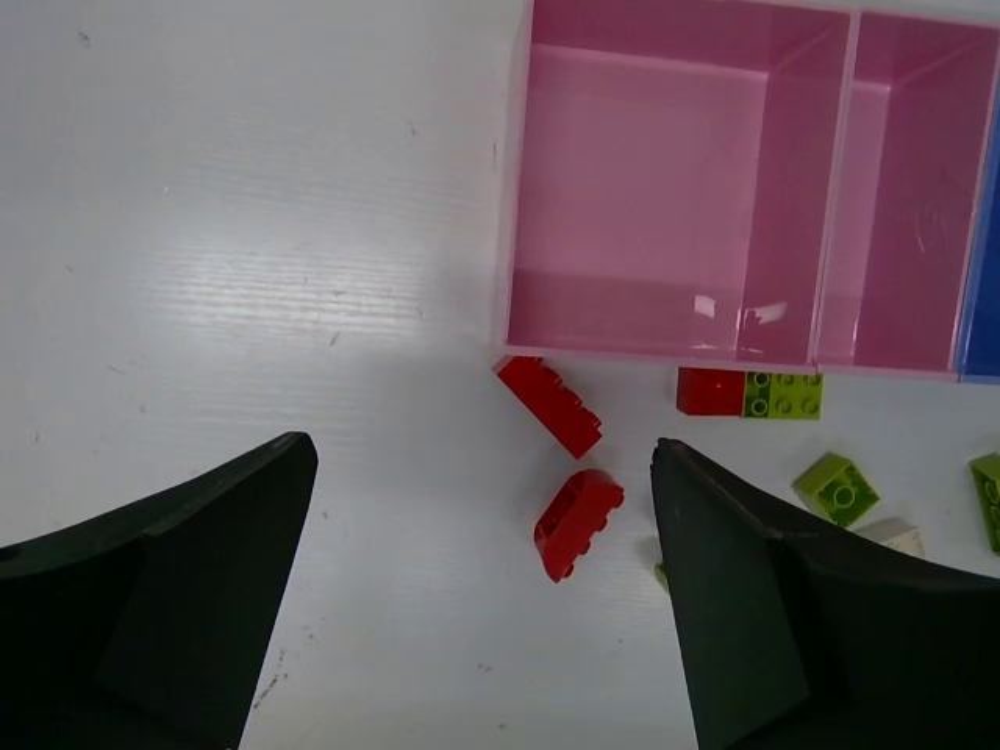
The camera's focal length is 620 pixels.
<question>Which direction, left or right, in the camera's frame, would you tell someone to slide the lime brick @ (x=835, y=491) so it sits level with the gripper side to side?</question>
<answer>left</answer>
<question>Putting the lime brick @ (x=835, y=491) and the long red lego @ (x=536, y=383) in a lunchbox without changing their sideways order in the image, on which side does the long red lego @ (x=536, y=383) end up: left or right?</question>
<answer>left</answer>
